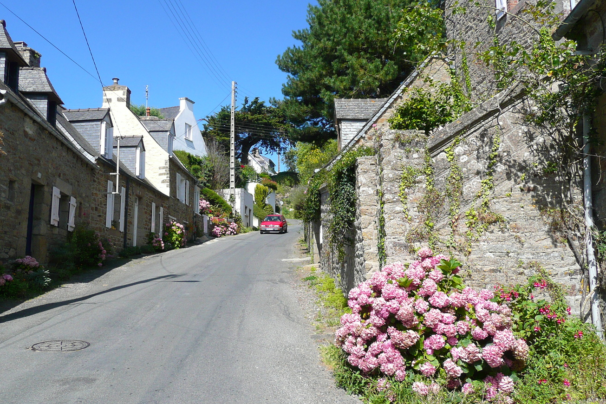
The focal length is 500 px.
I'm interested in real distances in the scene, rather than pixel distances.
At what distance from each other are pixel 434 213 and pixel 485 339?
2.24m

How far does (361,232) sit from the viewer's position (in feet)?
25.4

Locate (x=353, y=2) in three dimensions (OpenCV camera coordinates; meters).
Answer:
(2.41, -9.62, 23.85)

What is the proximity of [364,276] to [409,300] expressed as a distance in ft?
7.53

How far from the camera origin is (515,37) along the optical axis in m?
9.76

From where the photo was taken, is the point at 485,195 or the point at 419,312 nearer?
the point at 419,312

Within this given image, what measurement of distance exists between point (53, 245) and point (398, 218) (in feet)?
33.6

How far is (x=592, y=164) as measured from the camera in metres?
5.78

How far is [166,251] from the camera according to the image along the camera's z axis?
2184cm

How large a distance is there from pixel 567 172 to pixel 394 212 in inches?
85.9

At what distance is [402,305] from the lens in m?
5.11

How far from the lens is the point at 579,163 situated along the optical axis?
591 centimetres

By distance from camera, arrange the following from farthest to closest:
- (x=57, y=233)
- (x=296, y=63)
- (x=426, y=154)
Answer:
1. (x=296, y=63)
2. (x=57, y=233)
3. (x=426, y=154)

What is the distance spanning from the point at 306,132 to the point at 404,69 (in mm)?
6080

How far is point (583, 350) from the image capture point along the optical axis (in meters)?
5.24

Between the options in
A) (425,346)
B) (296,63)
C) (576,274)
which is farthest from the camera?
(296,63)

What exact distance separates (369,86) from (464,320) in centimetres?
1950

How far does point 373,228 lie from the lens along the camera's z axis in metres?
7.63

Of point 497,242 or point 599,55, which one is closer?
point 599,55

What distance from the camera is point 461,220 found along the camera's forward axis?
6682 millimetres

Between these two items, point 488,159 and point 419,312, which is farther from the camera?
point 488,159

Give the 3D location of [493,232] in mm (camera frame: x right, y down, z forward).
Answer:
(2373, 381, 6360)

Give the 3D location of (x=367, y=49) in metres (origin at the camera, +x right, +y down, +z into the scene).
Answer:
(3.07, -7.33, 23.92)
